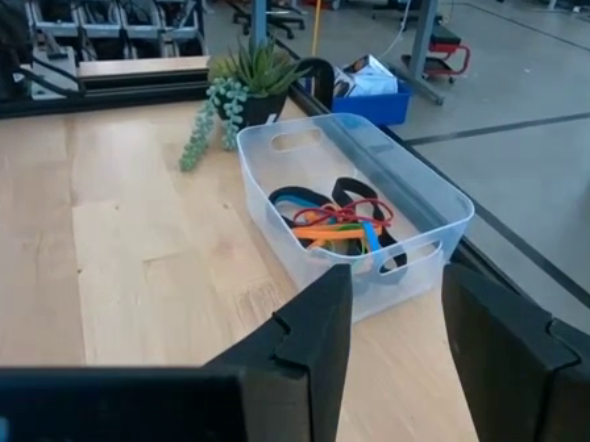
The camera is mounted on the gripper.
**Q: lateral offset of the small potted plant located at (x=253, y=75) from the end effector's fingertips.**
13.0 centimetres to the left

**What forward distance along the gripper's axis separates the fingertips from the small potted plant located at (x=253, y=75)?**
42.9 centimetres

**In the gripper's camera frame: up or down to point at the small potted plant located at (x=253, y=75)?**
Up

